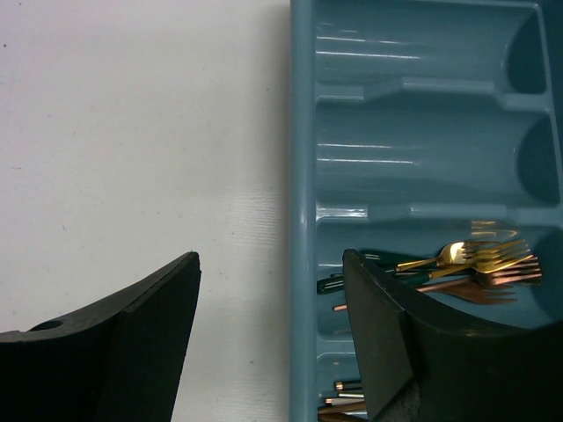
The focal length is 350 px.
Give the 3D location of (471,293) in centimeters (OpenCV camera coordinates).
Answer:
(19.6, 8.3, 35.9)

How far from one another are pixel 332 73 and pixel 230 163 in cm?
14.9

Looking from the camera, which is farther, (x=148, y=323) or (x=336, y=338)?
(x=336, y=338)

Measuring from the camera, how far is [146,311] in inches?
3.62

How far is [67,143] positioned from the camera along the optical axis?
0.366 metres

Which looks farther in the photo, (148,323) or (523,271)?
(523,271)

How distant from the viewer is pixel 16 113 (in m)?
0.367

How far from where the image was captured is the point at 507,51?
40.0 cm

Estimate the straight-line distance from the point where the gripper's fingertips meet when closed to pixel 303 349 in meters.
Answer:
0.145

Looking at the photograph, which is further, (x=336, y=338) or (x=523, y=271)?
(x=523, y=271)

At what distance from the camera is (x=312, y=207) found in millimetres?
287

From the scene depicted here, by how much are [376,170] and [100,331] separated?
1.096 ft

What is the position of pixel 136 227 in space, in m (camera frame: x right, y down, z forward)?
(-0.151, 0.014, 0.358)

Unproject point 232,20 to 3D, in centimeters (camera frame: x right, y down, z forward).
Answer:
(-5.9, -22.4, 40.0)

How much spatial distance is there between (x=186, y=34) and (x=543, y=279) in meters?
0.466

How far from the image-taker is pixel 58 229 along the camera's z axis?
1.155 feet

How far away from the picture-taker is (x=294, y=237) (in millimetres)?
281

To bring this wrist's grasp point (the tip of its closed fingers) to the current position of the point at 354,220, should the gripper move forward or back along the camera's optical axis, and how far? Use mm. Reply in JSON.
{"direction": "forward", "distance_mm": 174}

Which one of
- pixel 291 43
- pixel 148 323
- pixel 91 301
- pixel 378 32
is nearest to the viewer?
pixel 148 323

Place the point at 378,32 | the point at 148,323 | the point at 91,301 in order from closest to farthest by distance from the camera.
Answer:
the point at 148,323
the point at 91,301
the point at 378,32

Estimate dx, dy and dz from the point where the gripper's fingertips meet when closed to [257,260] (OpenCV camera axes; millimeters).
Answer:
(-22, 30, 212)

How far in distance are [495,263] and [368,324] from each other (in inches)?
12.45

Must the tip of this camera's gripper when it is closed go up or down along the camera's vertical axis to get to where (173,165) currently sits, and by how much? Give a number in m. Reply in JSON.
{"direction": "up", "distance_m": 0.070}

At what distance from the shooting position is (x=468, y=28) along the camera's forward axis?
1.272ft

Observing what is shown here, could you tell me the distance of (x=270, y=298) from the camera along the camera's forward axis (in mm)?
356

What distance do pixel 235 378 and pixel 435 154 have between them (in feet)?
1.030

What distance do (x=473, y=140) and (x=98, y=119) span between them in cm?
40.9
